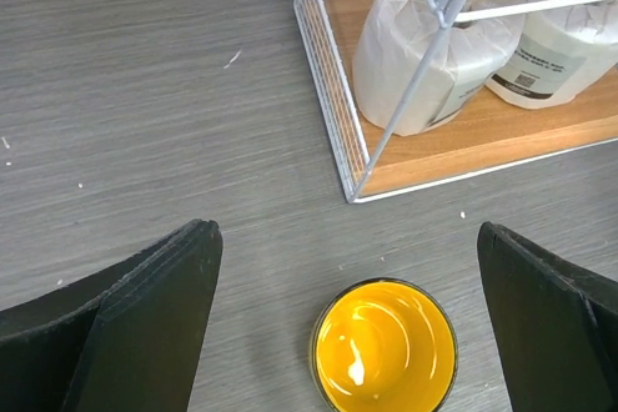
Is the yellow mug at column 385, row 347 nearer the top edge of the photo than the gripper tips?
No.
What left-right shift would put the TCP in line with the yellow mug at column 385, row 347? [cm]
2.2 cm to the right.
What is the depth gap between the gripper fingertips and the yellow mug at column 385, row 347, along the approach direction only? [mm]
48 mm.
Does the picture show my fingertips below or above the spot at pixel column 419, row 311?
Above.
